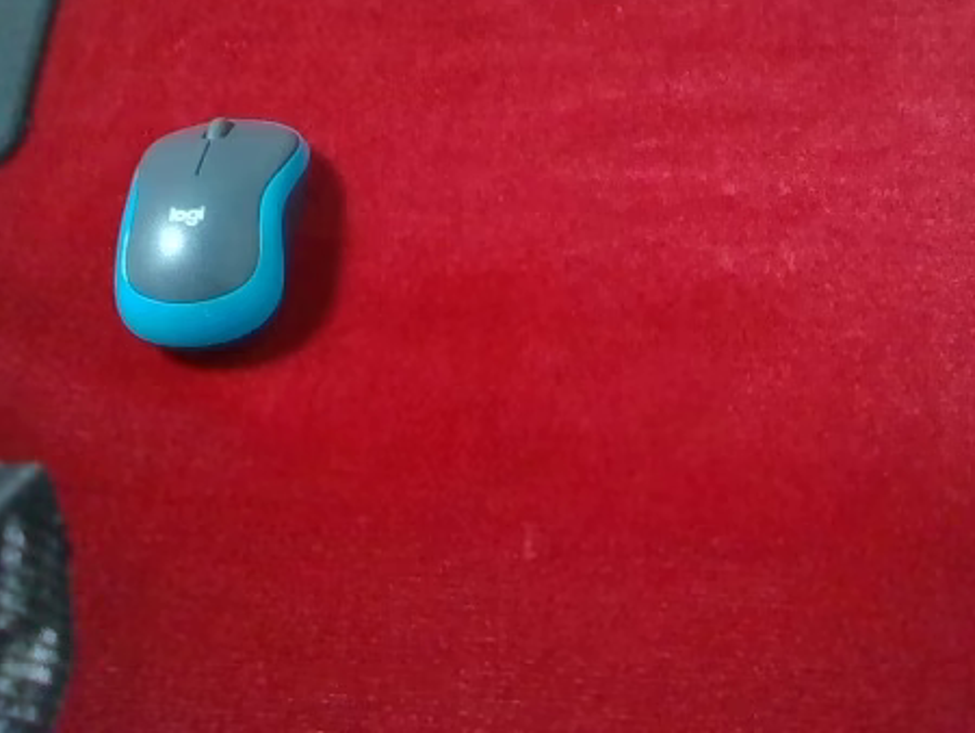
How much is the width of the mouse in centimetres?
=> about 5.4 cm
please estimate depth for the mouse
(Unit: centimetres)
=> about 42.5 cm
